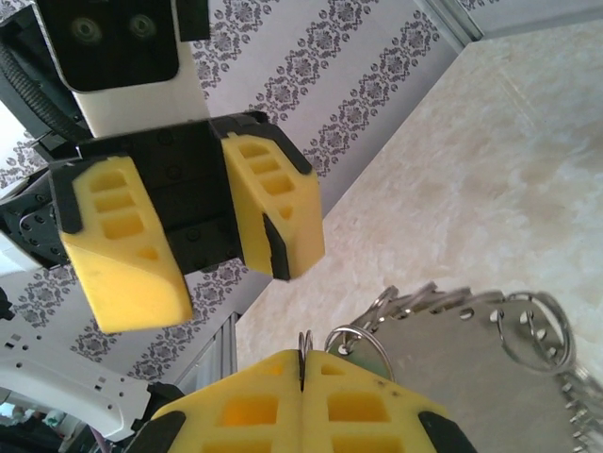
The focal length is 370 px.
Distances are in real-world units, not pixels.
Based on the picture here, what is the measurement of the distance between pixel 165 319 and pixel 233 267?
69.2 centimetres

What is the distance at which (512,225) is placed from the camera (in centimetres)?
36.3

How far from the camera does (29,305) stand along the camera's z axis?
0.730 metres

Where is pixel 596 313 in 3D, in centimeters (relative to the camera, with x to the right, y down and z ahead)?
(21.1, 5.9, 26.2)

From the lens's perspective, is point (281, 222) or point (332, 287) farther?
point (332, 287)

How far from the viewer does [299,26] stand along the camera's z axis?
2.128ft

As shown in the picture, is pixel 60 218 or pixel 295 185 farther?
pixel 295 185

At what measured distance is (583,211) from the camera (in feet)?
1.024

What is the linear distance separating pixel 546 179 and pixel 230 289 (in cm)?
61.6

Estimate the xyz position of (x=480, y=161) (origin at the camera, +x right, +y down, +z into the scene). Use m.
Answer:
(0.221, -0.085, 0.455)

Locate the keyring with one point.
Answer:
(303, 343)

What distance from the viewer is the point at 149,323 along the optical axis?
0.104 m

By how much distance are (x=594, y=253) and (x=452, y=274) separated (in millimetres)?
126

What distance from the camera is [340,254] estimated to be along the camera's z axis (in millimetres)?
599

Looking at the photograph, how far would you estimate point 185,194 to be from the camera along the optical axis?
0.539 feet

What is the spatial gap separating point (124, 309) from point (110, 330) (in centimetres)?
1.2

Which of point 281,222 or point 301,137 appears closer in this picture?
point 281,222

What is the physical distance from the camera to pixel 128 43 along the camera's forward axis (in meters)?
0.133
